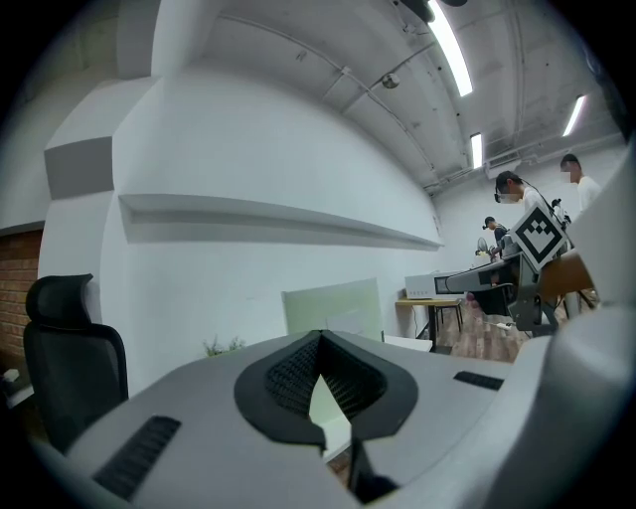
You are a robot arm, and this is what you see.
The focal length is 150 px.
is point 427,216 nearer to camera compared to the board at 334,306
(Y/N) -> N
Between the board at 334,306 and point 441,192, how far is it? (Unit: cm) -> 559.8 cm
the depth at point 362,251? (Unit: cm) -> 131.2 cm
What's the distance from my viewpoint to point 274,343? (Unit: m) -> 0.089 m
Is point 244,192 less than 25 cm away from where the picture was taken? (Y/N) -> N
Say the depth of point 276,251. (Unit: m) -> 0.831 m
